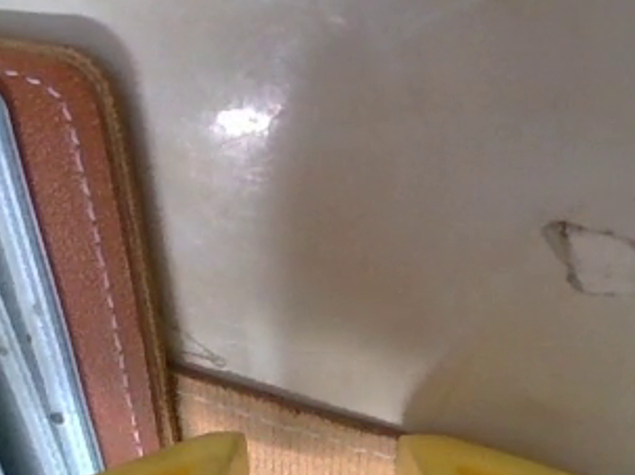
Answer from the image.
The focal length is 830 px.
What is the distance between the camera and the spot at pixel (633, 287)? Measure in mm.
I'd estimate 72 mm.
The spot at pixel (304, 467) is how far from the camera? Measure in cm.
Estimated at 10.3 cm.
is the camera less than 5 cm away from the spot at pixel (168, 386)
nope
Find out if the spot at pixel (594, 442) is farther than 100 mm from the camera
nope
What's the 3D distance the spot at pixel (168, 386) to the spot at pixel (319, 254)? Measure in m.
Around 0.031 m, point to point.
